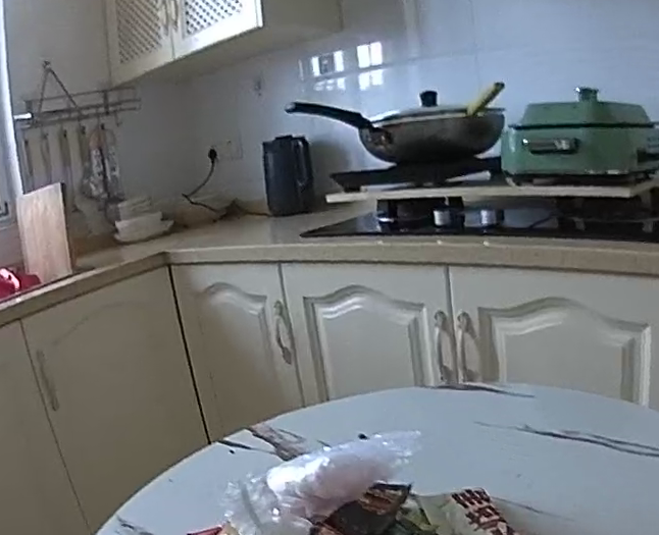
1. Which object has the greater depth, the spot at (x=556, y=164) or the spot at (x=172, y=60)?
My answer is the spot at (x=172, y=60).
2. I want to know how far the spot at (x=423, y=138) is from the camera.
1.28m, roughly.
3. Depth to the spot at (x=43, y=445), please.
About 1.35m from the camera.
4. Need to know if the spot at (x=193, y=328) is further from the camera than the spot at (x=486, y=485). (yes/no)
Yes.
